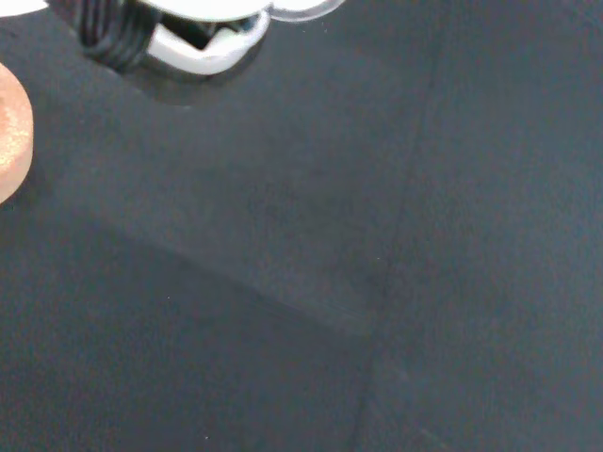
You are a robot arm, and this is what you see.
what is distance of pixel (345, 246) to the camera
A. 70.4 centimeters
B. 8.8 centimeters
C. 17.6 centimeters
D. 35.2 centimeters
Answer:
D.
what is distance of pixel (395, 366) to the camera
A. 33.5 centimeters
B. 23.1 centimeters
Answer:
A.
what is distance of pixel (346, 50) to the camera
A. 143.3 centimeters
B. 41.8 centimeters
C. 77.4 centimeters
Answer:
B.
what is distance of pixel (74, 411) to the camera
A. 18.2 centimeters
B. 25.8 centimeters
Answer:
B.
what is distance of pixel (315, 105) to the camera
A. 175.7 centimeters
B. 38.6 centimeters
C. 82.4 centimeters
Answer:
B.
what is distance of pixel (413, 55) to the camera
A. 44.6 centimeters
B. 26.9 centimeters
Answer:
A.
